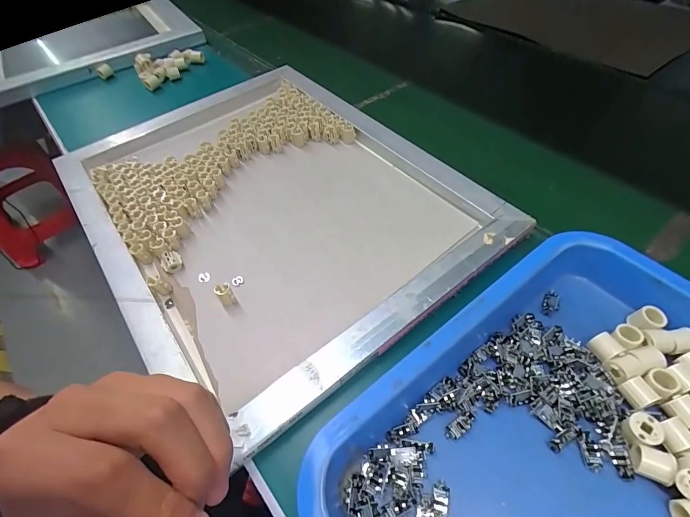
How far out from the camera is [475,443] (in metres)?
0.26

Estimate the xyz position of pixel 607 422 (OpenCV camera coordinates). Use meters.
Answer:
(0.185, 0.116, 0.255)

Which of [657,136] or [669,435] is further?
[657,136]

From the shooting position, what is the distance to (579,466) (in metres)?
0.24

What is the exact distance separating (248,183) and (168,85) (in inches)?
13.29

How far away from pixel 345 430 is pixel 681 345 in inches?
10.62

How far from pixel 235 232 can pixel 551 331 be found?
0.34m

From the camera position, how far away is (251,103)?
56.2cm

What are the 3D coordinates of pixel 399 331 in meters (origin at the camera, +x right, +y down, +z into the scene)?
(0.045, 0.061, 0.300)

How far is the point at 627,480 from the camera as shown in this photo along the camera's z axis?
237mm

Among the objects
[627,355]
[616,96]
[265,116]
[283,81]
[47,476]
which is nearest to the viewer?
[47,476]

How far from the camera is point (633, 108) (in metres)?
0.65

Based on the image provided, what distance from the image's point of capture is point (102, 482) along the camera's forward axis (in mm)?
128

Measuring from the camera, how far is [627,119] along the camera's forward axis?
2.180 feet

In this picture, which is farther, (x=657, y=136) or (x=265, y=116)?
(x=657, y=136)

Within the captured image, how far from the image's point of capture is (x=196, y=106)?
544 mm

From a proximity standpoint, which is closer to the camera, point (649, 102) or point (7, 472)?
point (7, 472)

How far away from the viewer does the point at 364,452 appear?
0.845 feet

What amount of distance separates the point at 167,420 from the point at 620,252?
36.2cm

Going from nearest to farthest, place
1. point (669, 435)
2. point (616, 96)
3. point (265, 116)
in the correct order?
point (669, 435) → point (265, 116) → point (616, 96)

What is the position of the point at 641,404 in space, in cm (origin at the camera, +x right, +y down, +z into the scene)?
(20.9, 10.3, 25.5)

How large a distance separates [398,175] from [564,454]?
1.041 ft

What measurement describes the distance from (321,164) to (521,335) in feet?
1.03
